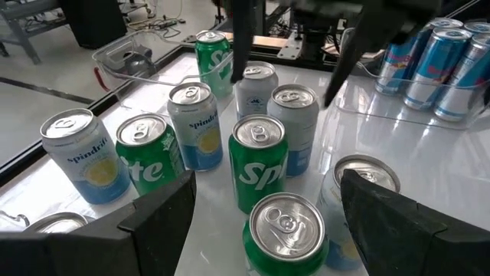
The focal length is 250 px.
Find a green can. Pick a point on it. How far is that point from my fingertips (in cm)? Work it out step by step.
Where the fingertips would meet: pixel (269, 183), depth ≈ 11.0 cm
Green can: pixel (285, 229), depth ≈ 18.0 cm
Ahead = object depth − fingertip depth = 18.0 − 11.0 = 7.0 cm
Right of the fingertips ≈ 1.8 cm
Down from the fingertips ≈ 4.6 cm
Distance = √(ahead² + right² + down²) = √(7.0² + 1.8² + 4.6²) = 8.6 cm
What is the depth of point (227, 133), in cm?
45.3
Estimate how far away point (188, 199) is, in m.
0.095
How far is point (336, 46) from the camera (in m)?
0.637
